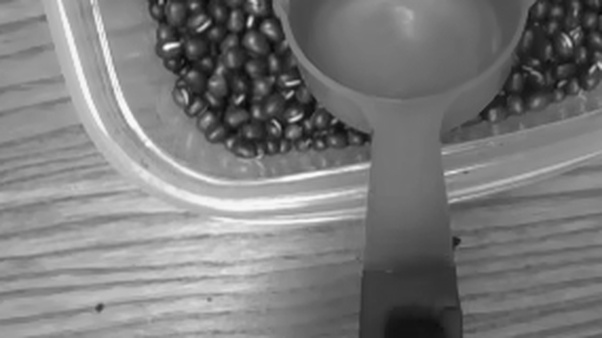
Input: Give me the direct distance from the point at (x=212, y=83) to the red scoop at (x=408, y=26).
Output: 6.0 centimeters.
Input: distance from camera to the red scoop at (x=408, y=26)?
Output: 20.5 centimeters.
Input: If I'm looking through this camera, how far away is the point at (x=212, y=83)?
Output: 21.0 centimeters.
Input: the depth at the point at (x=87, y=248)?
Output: 25.0 centimeters.
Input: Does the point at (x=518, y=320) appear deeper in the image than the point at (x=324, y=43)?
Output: Yes.
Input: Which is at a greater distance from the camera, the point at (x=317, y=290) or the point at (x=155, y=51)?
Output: The point at (x=317, y=290).
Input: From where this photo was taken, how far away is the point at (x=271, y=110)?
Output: 21.4 centimeters.
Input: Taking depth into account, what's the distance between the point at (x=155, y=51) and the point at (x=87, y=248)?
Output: 8.3 centimeters.
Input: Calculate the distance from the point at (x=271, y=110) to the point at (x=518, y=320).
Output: 11.4 centimeters.
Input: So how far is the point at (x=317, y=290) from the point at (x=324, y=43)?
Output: 8.9 centimeters.
